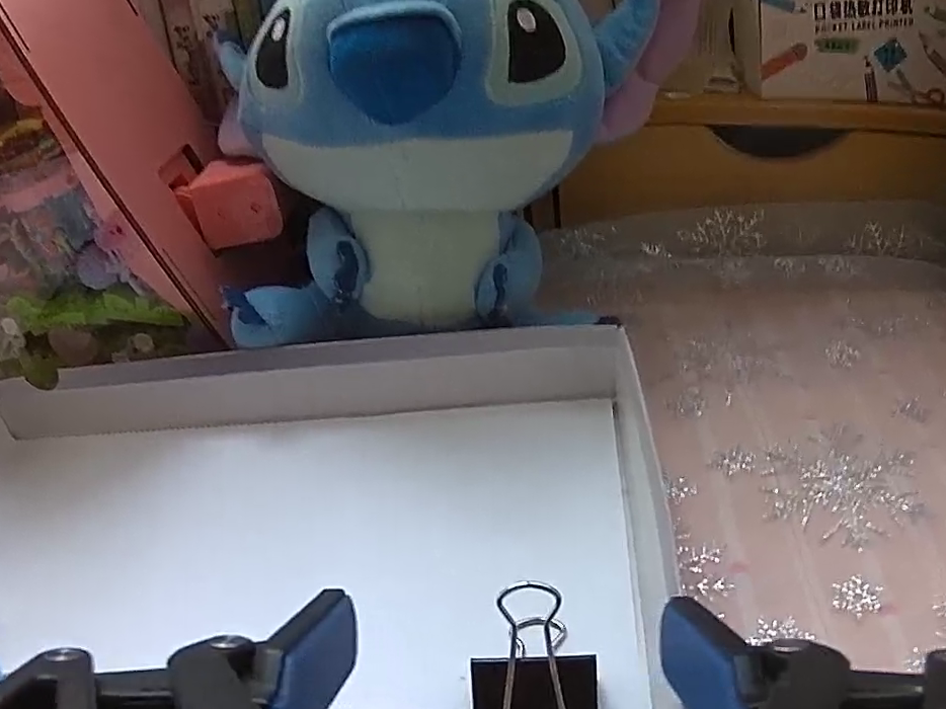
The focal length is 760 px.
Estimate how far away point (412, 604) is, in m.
0.226
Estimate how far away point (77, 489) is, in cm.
28.2
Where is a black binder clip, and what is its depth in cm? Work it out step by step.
Position in the image: (527, 696)
Opposite edges: (471, 659), (596, 659)
Size in the image = 596 − 471 = 125 px
Real size ≈ 3.3 cm
Depth = focal length × real size / size in the image = 760 × 3.3 / 125 = 20.1 cm
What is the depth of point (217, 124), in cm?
34.9
